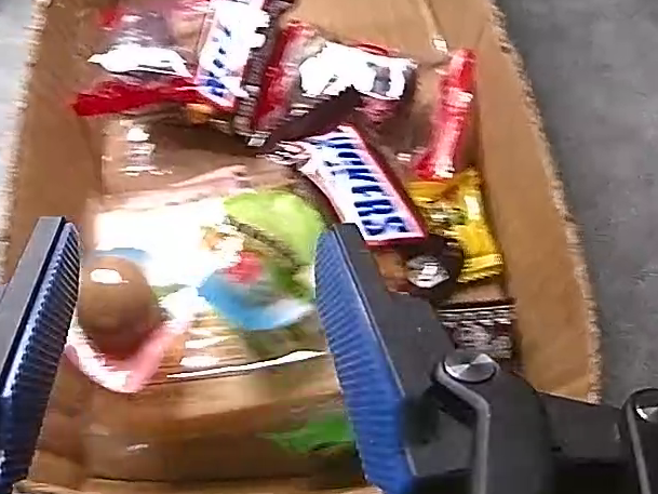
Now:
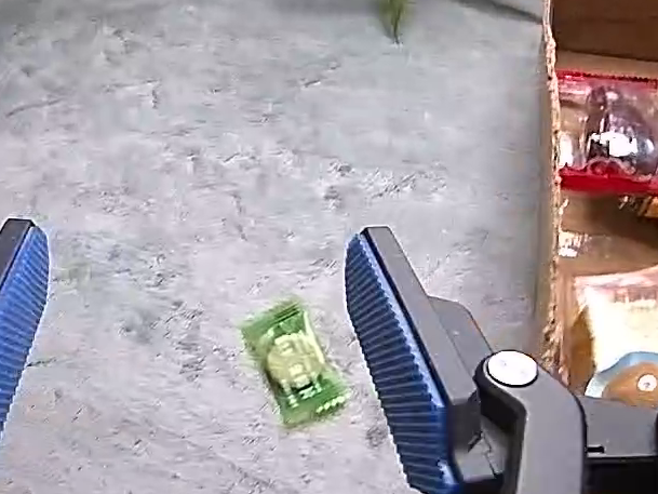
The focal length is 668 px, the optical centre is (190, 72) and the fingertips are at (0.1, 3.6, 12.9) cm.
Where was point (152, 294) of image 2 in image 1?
out of view
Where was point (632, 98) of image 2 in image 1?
[171, 15]
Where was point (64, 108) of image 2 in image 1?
out of view
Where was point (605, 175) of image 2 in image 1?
[118, 93]
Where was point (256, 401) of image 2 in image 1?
out of view
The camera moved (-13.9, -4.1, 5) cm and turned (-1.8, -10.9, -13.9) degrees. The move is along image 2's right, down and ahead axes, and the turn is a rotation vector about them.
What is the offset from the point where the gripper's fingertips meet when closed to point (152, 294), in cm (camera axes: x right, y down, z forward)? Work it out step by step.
Same point in image 1: out of view, so can't triangulate
Estimated depth ~ 27.0 cm
Right of the camera ~ -1.6 cm
Down from the camera ~ 9.4 cm
Offset = (right, down, depth) - fingertips = (-1.6, 9.4, 27.0) - (0.1, 3.6, 12.9) = (-1.7, 5.8, 14.1) cm
Is that point where the fingertips would close? no
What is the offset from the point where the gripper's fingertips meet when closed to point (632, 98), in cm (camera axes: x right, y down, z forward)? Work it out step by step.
Same point in image 1: (171, 15)
Lens distortion: too large to triangulate
Estimated depth ~ 23.3 cm
Right of the camera ~ 18.4 cm
Down from the camera ~ 1.1 cm
Offset = (right, down, depth) - fingertips = (18.4, 1.1, 23.3) - (0.1, 3.6, 12.9) = (18.3, -2.5, 10.4) cm
Is that point where the fingertips would close? no
